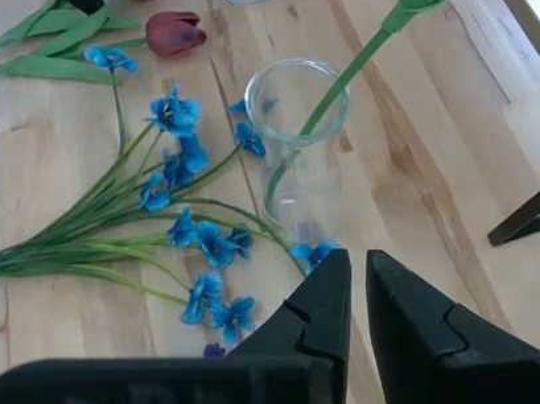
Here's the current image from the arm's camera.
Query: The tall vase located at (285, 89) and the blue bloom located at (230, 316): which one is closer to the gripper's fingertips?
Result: The tall vase
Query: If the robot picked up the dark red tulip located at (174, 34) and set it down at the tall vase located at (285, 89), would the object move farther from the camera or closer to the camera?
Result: Closer
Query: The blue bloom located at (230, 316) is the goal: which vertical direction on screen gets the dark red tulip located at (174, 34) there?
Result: Down
